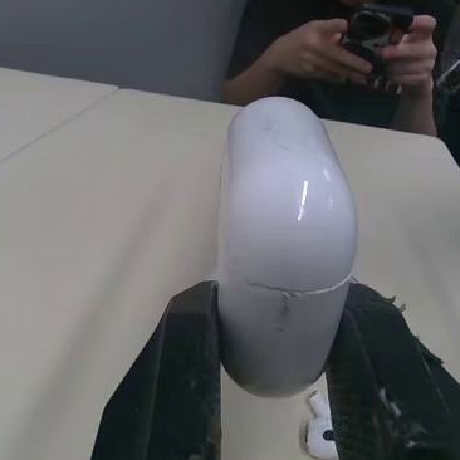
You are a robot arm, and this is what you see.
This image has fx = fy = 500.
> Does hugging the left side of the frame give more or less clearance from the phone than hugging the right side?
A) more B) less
A
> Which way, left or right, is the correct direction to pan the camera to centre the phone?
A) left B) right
B
